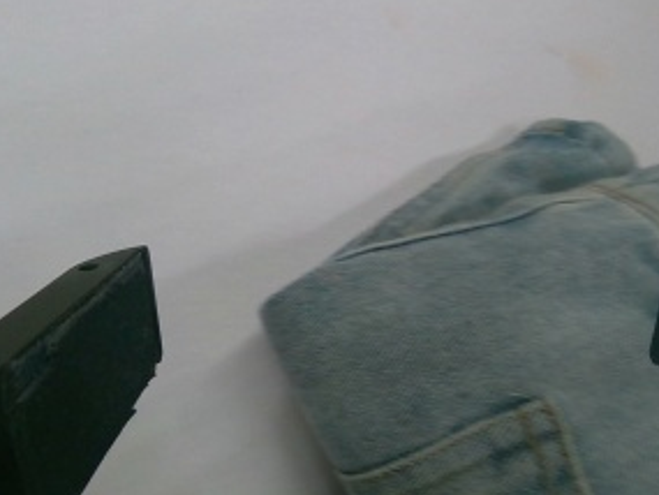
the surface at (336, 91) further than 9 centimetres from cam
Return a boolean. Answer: true
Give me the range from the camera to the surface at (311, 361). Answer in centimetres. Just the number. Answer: 12.0
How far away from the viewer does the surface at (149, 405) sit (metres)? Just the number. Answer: 0.141
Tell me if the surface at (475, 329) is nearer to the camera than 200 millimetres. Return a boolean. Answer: true
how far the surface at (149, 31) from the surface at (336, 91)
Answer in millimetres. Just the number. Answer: 75
